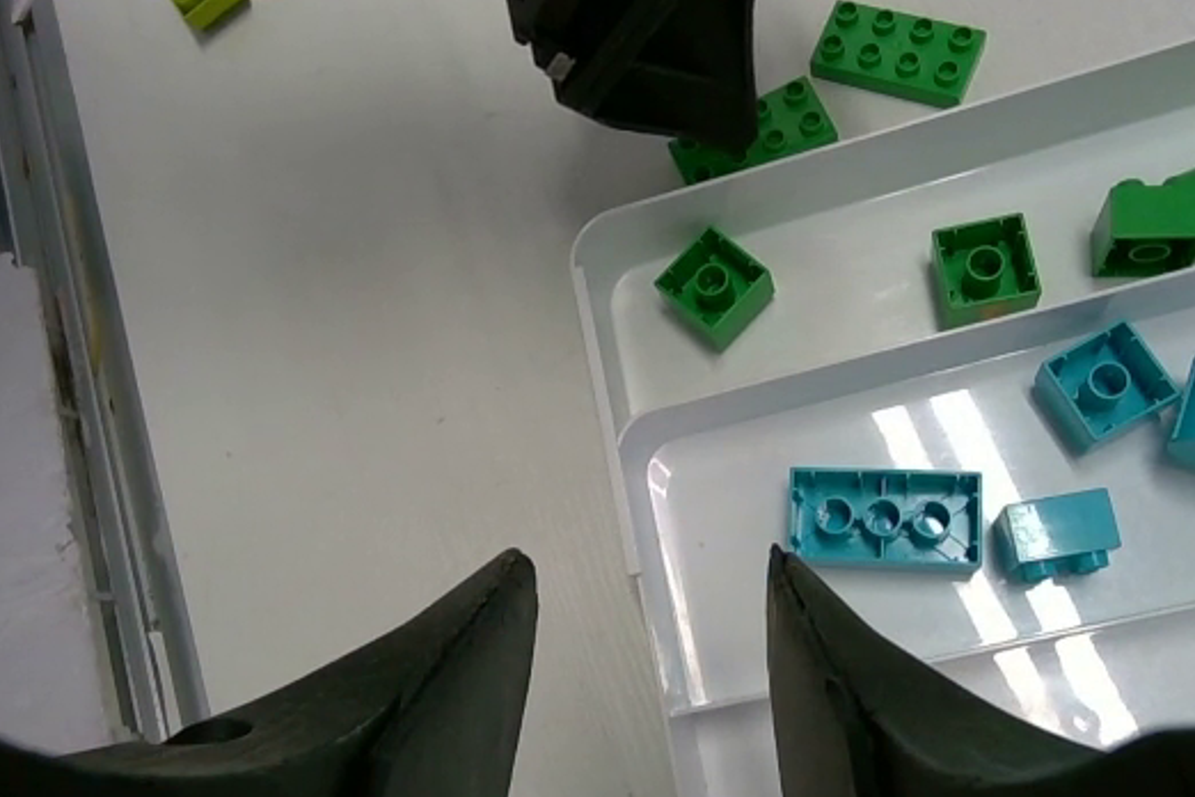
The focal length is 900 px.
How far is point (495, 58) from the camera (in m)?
0.413
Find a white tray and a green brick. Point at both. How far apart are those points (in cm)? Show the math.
White tray: pixel (841, 379), depth ≈ 32.4 cm
Green brick: pixel (877, 49), depth ≈ 35.7 cm
Gap in the image plane ≈ 13.8 cm
Depth gap = 35.7 - 32.4 = 3.3 cm
Distance = √(gap in the image plane² + depth gap²) = √(13.8² + 3.3²) = 14.2 cm
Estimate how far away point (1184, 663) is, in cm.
29.1
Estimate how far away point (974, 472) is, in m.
0.298
